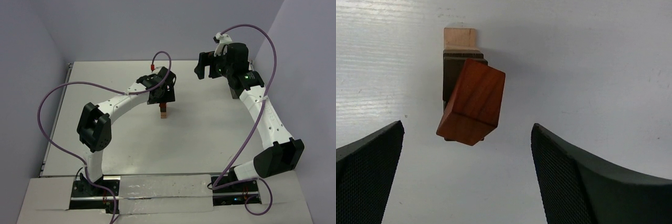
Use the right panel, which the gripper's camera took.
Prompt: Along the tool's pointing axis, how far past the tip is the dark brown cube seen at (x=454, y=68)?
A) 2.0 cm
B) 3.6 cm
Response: B) 3.6 cm

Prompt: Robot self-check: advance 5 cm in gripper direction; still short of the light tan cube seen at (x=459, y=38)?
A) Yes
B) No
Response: A) Yes

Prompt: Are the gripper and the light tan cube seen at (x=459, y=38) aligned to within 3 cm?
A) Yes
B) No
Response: A) Yes

